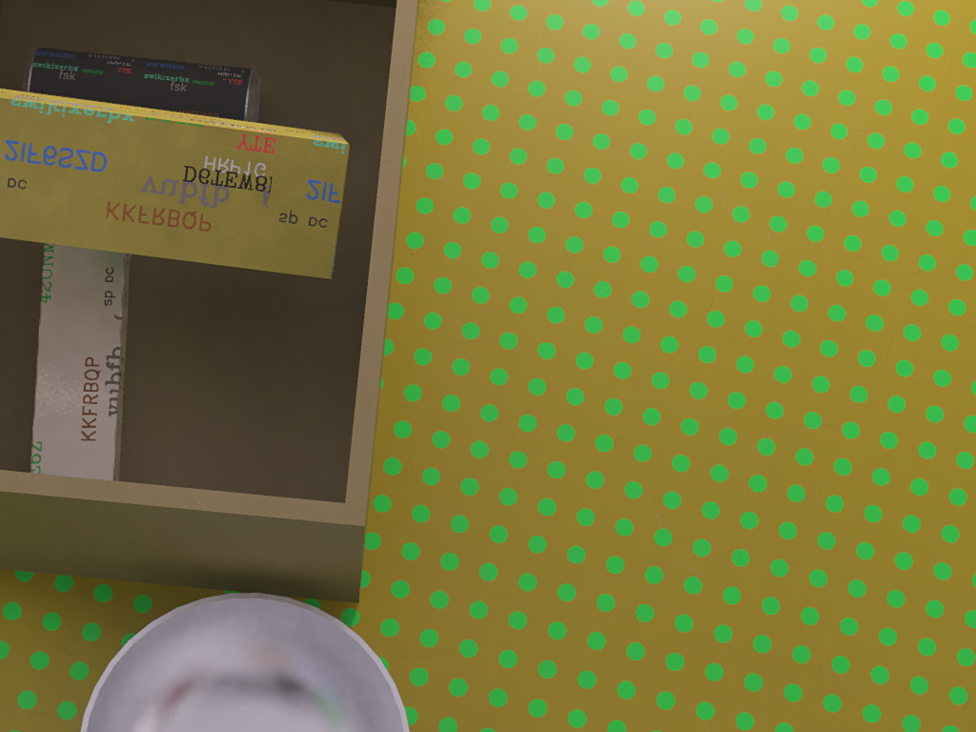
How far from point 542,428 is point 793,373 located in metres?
0.152

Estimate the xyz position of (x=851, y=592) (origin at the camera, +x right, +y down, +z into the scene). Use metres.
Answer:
(0.208, 0.129, 1.539)

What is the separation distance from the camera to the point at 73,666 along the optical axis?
149.8cm

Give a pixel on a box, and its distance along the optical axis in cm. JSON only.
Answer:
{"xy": [80, 363], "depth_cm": 150.9}

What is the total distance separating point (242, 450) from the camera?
1.540 m

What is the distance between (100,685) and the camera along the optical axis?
144.2 centimetres

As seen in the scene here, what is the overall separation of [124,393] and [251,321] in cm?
8.4

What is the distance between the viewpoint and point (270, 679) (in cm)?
149.4

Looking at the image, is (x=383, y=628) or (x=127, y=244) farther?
(x=383, y=628)

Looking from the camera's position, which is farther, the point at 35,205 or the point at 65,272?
the point at 65,272

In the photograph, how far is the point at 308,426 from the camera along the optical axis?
1.546 metres

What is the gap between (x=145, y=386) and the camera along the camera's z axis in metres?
1.548

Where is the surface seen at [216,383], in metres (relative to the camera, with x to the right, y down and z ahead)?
(-0.156, 0.010, 1.551)

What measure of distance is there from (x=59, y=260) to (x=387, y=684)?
308mm

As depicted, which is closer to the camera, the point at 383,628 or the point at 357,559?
the point at 357,559

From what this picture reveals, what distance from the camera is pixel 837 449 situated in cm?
156.5

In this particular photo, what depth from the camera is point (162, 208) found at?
1418 millimetres

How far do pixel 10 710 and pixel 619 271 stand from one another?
434 millimetres
